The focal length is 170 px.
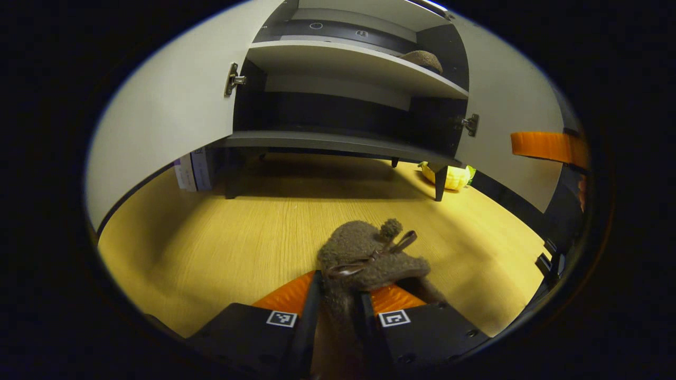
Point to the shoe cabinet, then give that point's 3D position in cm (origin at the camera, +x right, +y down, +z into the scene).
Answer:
(338, 141), at (0.1, -8.6, 23.8)

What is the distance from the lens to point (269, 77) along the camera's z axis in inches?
14.24

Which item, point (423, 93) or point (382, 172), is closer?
point (423, 93)

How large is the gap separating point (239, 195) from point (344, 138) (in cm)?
22.5

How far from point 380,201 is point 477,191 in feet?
1.684

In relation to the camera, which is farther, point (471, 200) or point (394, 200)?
point (471, 200)

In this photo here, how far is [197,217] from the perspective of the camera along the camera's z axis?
7.97 inches

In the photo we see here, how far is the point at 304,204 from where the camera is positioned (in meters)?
0.291

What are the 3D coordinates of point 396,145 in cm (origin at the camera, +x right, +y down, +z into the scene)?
(11.5, -10.5, 30.5)

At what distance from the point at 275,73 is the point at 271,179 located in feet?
1.160

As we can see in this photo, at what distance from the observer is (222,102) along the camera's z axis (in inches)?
6.06

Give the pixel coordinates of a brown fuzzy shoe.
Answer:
(370,255)

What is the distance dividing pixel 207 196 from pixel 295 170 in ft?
0.761

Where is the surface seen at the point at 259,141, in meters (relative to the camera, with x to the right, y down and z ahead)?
(-0.108, -0.082, 0.207)

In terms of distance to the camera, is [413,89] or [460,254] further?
[413,89]

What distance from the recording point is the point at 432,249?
8.84 inches

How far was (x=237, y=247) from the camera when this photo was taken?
17.7 cm

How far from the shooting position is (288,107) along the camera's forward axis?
0.424 meters

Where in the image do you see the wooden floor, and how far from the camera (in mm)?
[222,248], 168 mm

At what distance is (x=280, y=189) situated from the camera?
32.4 centimetres
